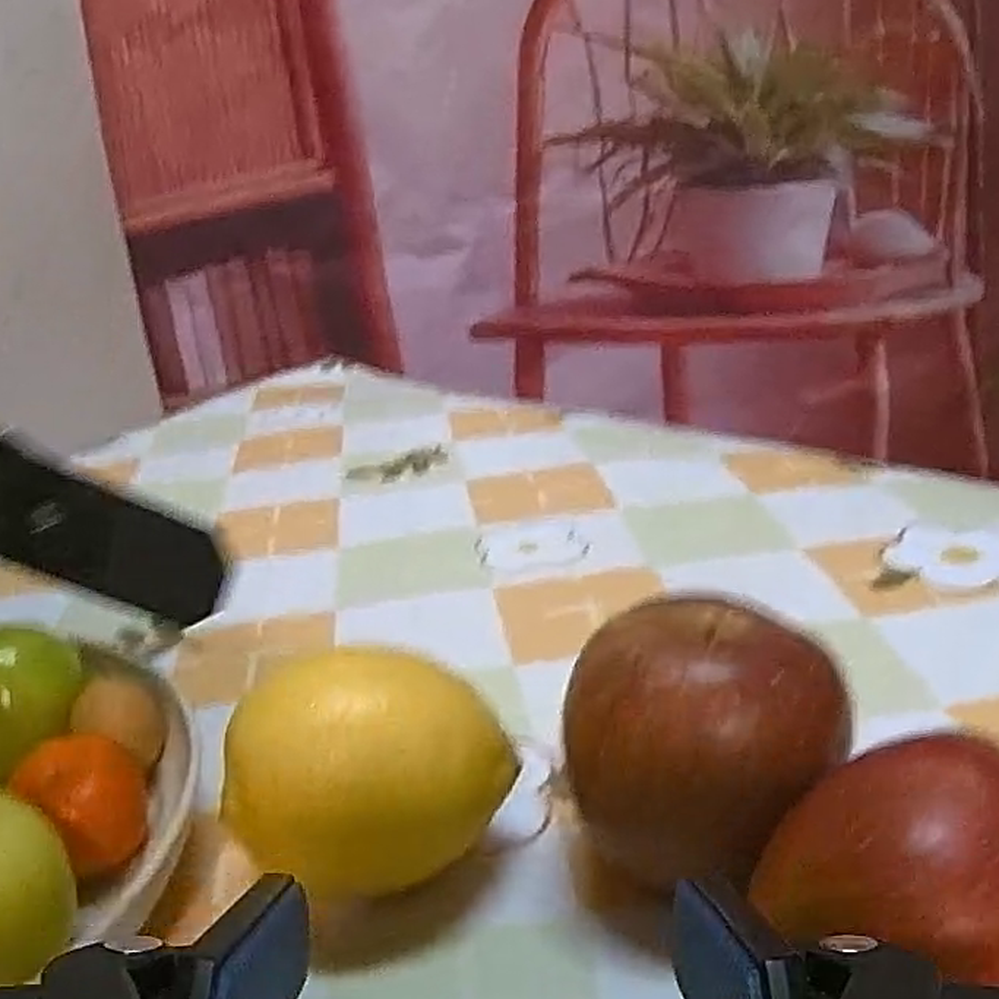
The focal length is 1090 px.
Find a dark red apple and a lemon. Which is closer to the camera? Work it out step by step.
Dark red apple: pixel (923, 846), depth ≈ 15.7 cm
Lemon: pixel (372, 767), depth ≈ 21.8 cm
Depths: 15.7 < 21.8
Closer: dark red apple
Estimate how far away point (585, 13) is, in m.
0.77
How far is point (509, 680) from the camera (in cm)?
32.2
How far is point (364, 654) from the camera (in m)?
0.24
